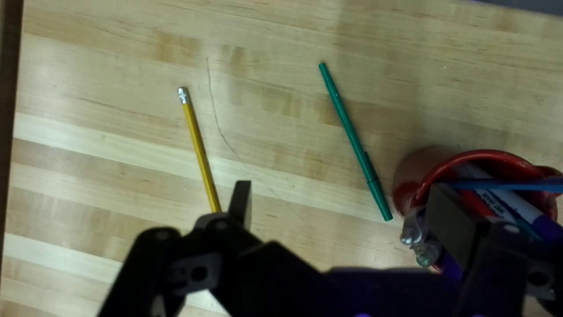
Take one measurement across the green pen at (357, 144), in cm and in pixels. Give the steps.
Physical size ≈ 15.4 cm
Endpoints: (323, 63), (389, 220)
Apparent size = √((389 − 323)² + (220 − 63)²) = 170 px
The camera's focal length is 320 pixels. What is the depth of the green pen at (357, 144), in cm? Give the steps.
Distance from the camera = focal length × physical size ÷ apparent size = 320 × 15.4 ÷ 170 = 29.0 cm
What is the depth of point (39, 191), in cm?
33.9
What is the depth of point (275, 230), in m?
0.32
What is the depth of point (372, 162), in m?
0.30
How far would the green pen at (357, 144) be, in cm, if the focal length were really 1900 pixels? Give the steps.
Distance from the camera = focal length × physical size ÷ apparent size = 1900 × 15.4 ÷ 170 = 172.1 cm
